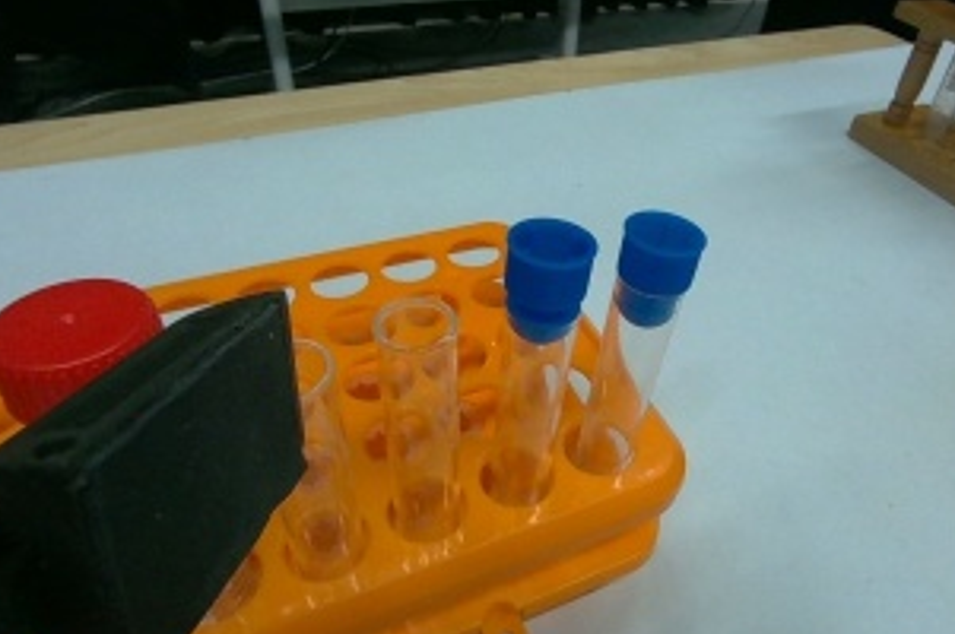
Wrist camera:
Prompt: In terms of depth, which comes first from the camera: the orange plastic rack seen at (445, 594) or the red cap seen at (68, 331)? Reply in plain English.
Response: Going with the red cap.

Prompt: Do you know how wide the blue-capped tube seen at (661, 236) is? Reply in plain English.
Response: 0.014 metres, roughly.

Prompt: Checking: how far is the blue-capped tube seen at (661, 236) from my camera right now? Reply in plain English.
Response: Close to 0.134 metres.

